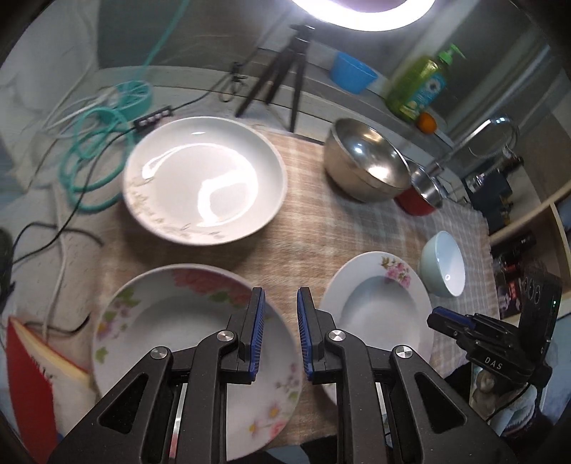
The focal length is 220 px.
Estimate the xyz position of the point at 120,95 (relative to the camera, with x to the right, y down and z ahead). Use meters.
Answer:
(-0.280, -0.245, 0.242)

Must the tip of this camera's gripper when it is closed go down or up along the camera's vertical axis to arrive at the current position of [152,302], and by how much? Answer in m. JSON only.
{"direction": "down", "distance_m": 0.020}

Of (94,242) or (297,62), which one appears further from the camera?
(297,62)

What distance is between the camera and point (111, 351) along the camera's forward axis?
120mm

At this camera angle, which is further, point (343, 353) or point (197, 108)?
point (197, 108)

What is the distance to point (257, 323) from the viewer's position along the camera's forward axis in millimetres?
89

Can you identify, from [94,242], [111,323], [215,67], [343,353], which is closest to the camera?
[343,353]

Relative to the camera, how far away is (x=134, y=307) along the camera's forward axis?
0.144 m

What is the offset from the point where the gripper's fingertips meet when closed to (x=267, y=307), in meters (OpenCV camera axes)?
(-0.012, 0.024, 0.049)

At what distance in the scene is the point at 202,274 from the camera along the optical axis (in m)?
0.170

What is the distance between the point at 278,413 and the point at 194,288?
0.436ft

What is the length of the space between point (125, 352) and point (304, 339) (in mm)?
160

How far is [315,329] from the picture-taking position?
0.083m

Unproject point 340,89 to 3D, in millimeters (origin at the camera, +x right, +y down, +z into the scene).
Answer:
(131, -328, 396)

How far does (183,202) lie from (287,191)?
0.130 m

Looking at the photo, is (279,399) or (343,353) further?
(279,399)

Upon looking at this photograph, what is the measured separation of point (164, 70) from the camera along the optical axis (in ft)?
0.991

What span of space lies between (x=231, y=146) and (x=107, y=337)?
256mm

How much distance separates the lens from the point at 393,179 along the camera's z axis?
311mm

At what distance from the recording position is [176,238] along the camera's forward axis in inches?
6.84

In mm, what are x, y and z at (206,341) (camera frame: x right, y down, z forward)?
(-29, 40, 75)

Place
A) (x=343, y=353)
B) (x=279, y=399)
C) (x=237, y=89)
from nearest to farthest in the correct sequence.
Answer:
(x=343, y=353), (x=279, y=399), (x=237, y=89)

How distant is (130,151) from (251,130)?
18.1 cm

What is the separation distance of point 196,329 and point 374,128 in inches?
22.10

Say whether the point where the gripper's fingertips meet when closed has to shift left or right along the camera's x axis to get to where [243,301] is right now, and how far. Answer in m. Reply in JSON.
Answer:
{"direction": "left", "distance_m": 0.032}

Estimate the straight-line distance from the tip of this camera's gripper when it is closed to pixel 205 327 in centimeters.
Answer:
9.7

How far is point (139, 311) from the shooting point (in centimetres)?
14.8
